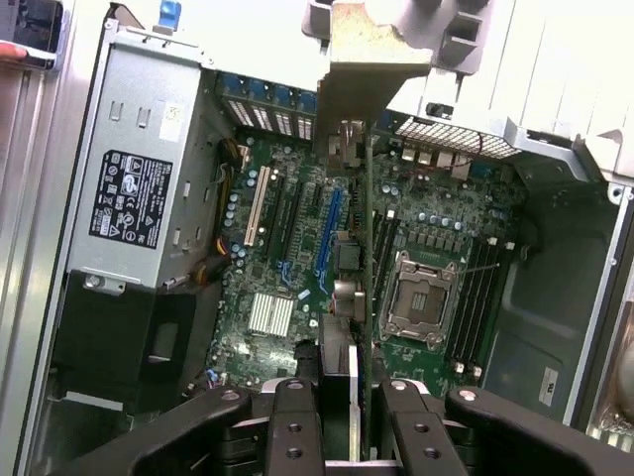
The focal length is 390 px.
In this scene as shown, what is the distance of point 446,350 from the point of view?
1.441 ft

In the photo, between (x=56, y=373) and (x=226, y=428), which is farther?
(x=56, y=373)

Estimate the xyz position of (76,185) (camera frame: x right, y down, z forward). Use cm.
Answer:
(-17.1, -4.1, 27.7)

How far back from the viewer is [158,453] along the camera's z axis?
0.08m

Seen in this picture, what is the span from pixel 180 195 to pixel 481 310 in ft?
1.12

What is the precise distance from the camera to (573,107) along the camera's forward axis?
0.45 meters

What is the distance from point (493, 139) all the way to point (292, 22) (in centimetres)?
26.3

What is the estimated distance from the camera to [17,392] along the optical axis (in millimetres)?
445

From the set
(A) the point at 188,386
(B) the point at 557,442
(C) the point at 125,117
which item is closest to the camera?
(B) the point at 557,442

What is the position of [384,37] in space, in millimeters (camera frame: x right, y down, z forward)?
(15, -46, 87)

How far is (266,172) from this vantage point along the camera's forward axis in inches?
16.24

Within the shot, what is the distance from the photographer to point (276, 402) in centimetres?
9.8

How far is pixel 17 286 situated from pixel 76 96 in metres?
0.23

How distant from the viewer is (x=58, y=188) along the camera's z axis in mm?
440

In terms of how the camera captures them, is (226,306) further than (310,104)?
Yes

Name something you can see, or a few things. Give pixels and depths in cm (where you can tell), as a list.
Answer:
- gpu (369, 297)
- bracket (370, 68): 8.6 cm

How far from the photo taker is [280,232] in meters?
0.43

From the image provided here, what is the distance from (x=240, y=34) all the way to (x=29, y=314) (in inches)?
15.79
